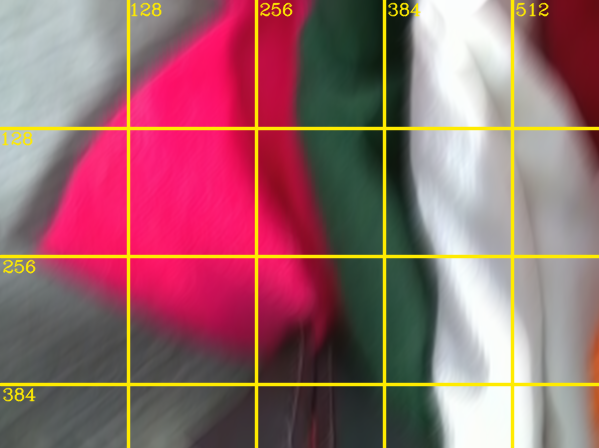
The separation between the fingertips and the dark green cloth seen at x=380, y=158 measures 5 cm.
